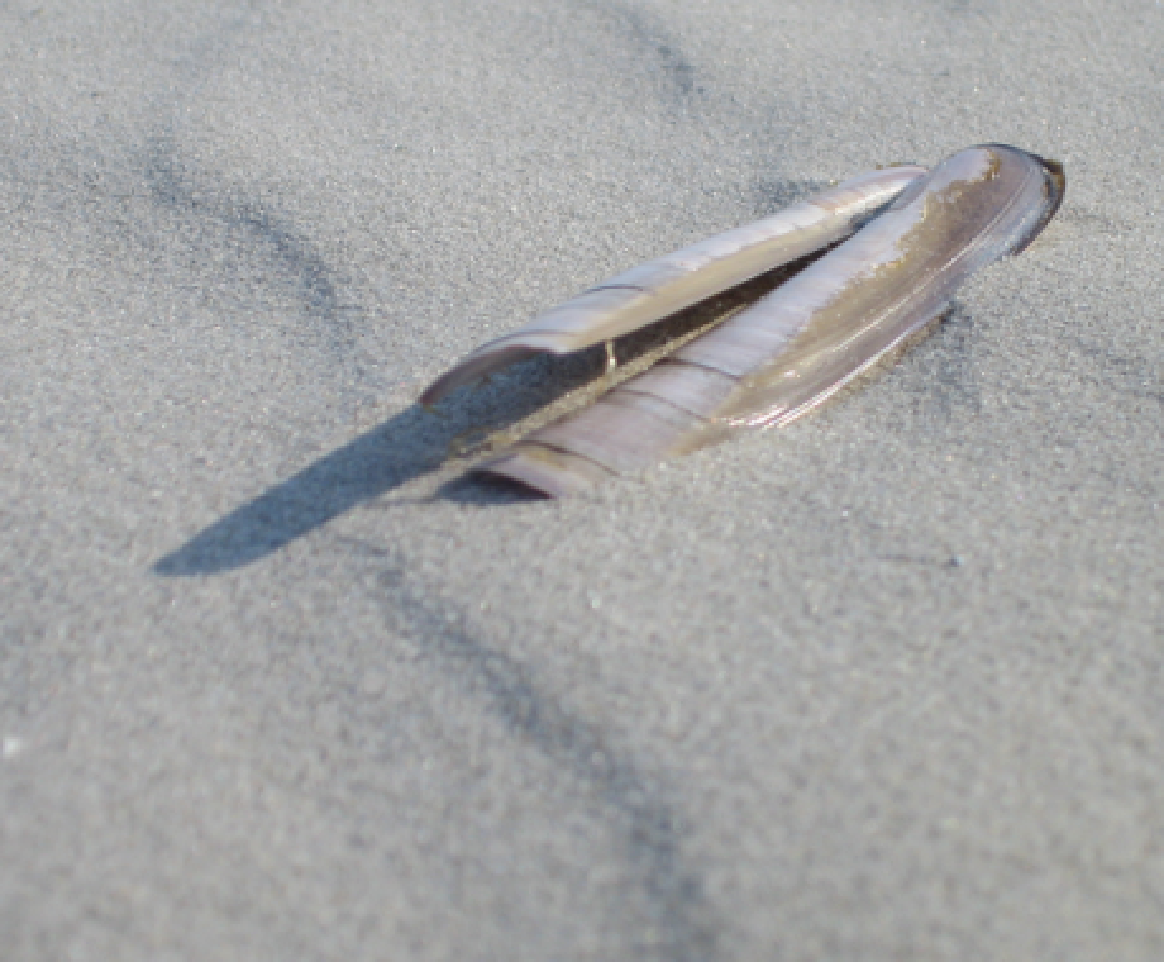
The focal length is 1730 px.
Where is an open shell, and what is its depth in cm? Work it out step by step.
Pixel: (788, 322)
Edges: (494, 474), (1061, 175)
Apparent span = √((1061 − 494)² + (474 − 175)²) = 641 px
Real span ≈ 11.0 cm
Distance from the camera = focal length × real span ÷ apparent span = 1730 × 11.0 ÷ 641 = 29.7 cm
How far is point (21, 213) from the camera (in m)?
0.344
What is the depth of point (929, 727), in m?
0.232
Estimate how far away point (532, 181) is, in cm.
35.2
